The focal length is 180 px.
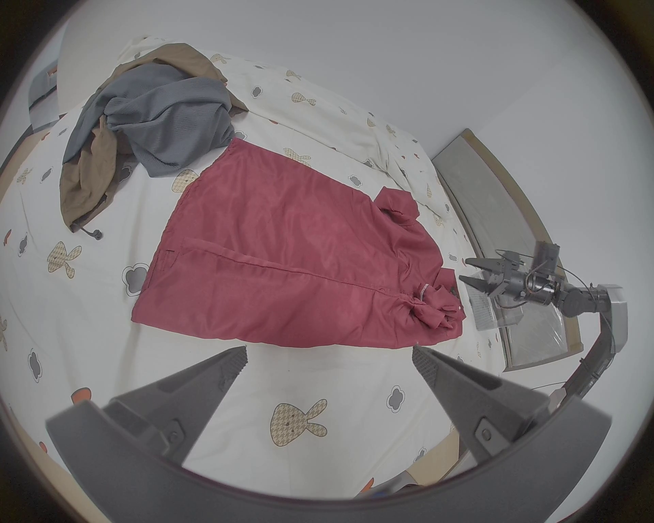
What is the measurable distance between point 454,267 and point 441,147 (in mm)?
1074

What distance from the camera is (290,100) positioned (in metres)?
0.424

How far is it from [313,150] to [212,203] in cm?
33.7

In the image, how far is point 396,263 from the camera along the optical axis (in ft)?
1.196

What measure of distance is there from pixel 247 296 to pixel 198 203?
0.169 meters

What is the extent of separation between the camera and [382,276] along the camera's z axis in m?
0.332

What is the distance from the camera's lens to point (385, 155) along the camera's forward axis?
54.1cm

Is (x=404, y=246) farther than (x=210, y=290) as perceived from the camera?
Yes

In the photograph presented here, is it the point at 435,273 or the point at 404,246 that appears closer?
the point at 404,246

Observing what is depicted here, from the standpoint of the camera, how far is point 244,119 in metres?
0.374

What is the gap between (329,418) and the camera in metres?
0.195

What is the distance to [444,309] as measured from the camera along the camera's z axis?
36.0 cm

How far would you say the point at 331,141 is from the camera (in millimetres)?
497

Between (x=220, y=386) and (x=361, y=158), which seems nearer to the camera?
(x=220, y=386)

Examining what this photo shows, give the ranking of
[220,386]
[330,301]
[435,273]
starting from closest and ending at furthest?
[220,386], [330,301], [435,273]

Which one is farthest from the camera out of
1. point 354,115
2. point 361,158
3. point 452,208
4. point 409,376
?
point 452,208

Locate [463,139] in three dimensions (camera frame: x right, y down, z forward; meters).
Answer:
(0.954, -0.862, 0.881)

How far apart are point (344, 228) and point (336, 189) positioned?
0.101 m

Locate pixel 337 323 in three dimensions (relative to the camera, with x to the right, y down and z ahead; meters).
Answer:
(0.015, 0.083, 0.234)

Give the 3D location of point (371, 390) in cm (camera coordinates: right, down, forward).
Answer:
(7.2, 20.4, 24.0)

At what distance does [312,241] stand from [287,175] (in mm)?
150

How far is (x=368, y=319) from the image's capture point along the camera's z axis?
26.3cm

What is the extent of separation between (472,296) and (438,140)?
1128mm
